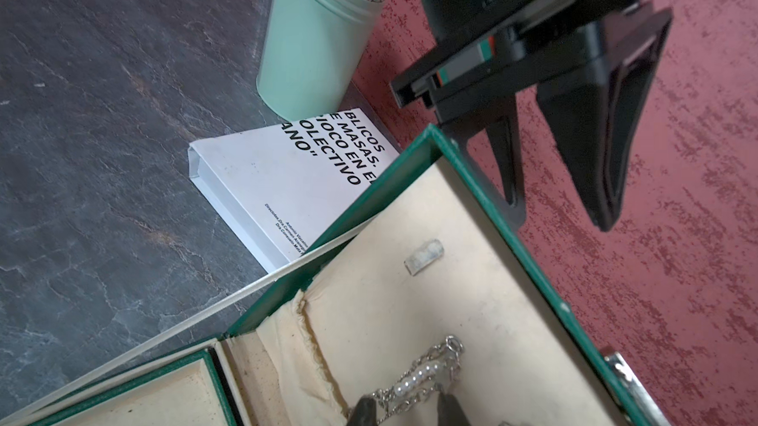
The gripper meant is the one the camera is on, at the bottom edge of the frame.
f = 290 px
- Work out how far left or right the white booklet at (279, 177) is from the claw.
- Left 117mm
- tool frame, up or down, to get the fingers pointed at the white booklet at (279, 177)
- Up
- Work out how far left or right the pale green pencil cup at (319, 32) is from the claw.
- Left 89mm
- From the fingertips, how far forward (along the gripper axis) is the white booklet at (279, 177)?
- Approx. 201mm
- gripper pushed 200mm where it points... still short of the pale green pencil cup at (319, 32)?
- Yes
